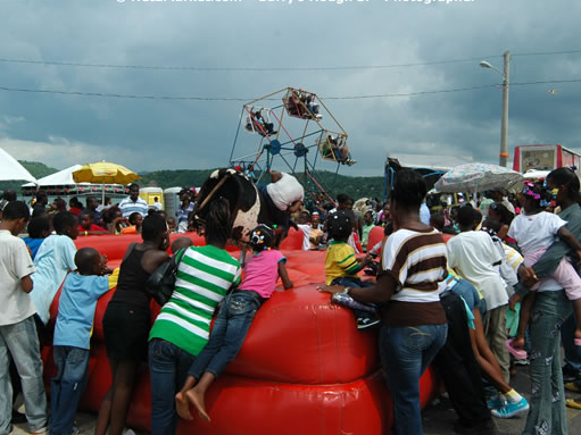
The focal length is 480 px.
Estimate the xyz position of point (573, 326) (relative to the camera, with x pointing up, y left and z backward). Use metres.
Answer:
(-0.86, -2.24, -3.84)

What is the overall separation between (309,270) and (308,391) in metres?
1.94

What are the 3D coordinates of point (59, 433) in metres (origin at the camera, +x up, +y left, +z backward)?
(-1.49, 1.59, -3.29)

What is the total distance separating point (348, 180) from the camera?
118 ft

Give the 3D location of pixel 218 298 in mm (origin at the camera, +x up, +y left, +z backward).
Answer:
(-474, 421, -2811)

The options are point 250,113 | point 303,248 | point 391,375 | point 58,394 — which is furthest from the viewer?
point 250,113

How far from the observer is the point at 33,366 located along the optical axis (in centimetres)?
349

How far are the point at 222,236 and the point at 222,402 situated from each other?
1.00 m

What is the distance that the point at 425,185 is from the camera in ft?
8.58

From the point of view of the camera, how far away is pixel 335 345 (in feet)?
9.10

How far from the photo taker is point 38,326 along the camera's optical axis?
3.85 meters

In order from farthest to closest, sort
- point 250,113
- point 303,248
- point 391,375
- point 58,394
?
point 250,113
point 303,248
point 58,394
point 391,375

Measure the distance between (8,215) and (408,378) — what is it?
2.95 meters

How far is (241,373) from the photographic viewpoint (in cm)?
290

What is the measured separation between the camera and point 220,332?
108 inches

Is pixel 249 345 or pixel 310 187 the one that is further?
pixel 310 187

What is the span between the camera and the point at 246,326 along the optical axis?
2775 millimetres

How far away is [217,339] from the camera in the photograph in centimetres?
273

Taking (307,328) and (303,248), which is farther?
(303,248)

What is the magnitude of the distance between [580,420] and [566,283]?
4.13 feet

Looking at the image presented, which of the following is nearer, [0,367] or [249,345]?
[249,345]

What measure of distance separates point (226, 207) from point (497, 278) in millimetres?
2227

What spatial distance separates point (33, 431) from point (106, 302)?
1.06 meters
